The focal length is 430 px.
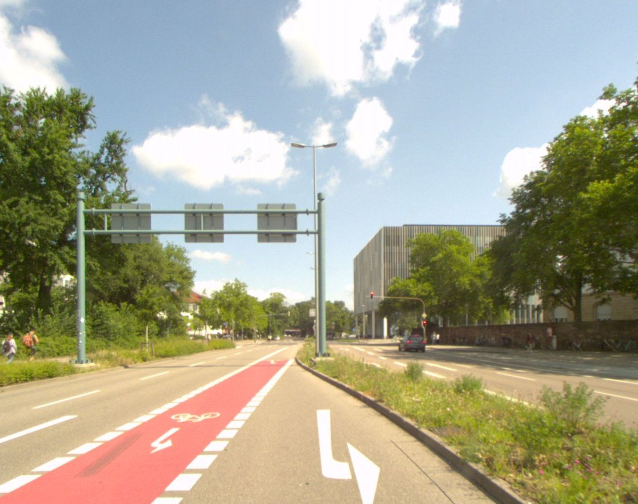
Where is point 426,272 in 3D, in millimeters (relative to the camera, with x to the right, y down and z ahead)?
(13836, 2992, 57386)

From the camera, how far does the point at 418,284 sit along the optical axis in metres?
55.6

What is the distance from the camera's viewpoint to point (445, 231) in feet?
201

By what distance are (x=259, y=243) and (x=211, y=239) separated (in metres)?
2.17

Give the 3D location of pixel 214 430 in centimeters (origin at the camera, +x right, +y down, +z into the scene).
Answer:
(-184, 308, 696)

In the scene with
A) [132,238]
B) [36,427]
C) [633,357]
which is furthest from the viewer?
[633,357]

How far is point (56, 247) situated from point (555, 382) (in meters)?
28.6

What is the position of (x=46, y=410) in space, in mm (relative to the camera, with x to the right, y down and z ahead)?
(-6233, 3562, 8979)

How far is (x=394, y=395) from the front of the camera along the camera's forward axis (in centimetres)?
896

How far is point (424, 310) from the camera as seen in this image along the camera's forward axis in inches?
2179

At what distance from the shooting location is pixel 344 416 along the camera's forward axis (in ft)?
25.5

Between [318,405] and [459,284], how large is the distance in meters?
51.1

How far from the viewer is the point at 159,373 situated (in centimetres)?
1781

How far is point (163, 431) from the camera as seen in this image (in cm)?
693

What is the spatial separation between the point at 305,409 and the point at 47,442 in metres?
4.68

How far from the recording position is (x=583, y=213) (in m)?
24.7

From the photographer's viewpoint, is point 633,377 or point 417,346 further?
point 417,346

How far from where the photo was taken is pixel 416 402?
23.8 ft

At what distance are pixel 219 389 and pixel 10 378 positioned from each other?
679 centimetres

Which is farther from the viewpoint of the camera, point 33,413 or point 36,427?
point 33,413

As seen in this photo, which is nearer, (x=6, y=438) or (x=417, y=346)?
(x=6, y=438)

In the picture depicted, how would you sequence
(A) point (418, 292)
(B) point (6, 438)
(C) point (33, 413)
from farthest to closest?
(A) point (418, 292) → (C) point (33, 413) → (B) point (6, 438)

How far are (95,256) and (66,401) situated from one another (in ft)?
71.0
